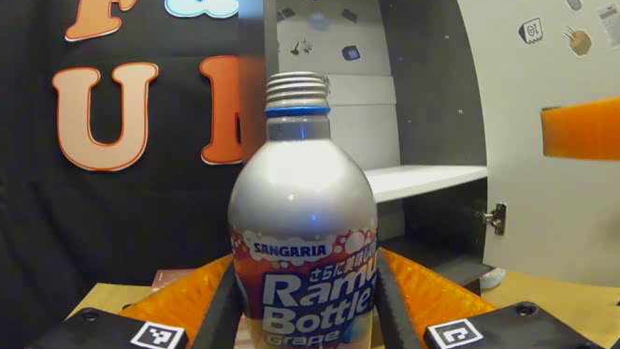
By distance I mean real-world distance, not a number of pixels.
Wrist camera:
the point at column 250, row 210 to the point at column 254, row 167 dist: 1.9 centimeters
distance from camera to the point at column 250, row 210: 10.3 centimeters
the point at column 102, row 21 depth (from camera): 44.7 centimeters
dist the point at column 102, row 21 to the point at column 112, row 196: 41.2 centimeters
more distant: the point at column 254, row 167 or the point at column 168, row 97: The point at column 168, row 97
the point at column 129, row 171 distance to camera: 51.6 centimeters
the point at column 295, row 243 depth (from camera): 9.8 centimeters
